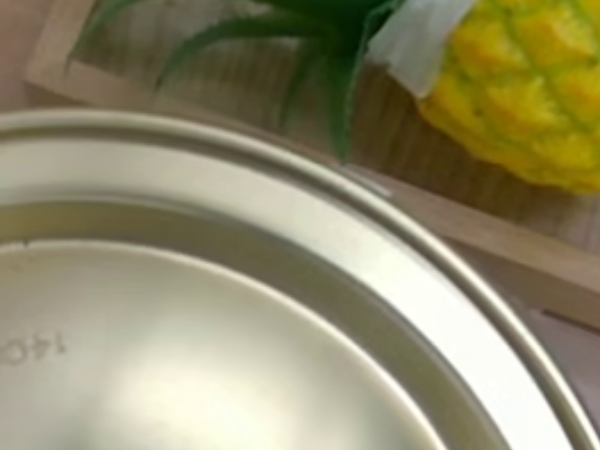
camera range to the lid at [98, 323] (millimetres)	135
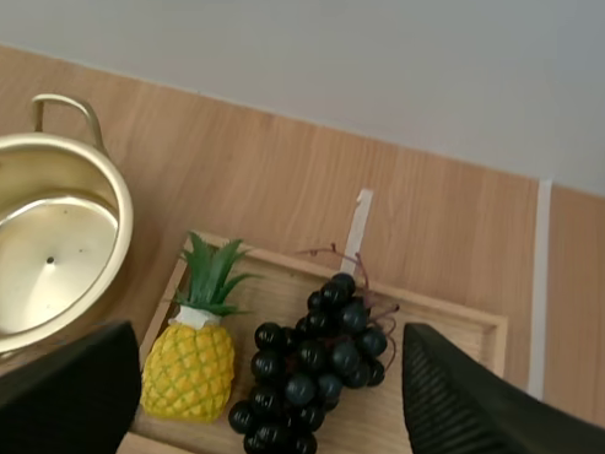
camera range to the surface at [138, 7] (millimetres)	390
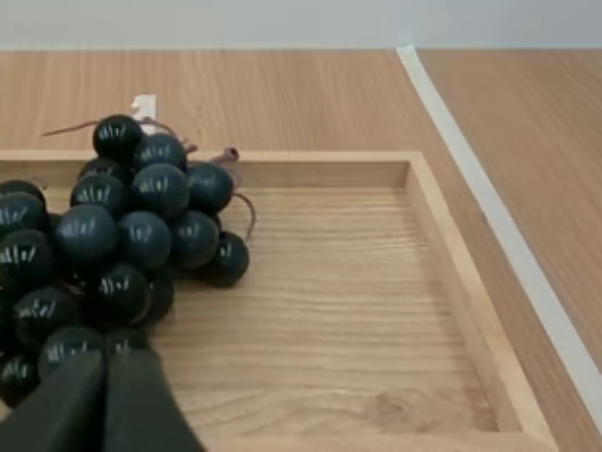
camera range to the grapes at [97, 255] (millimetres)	238
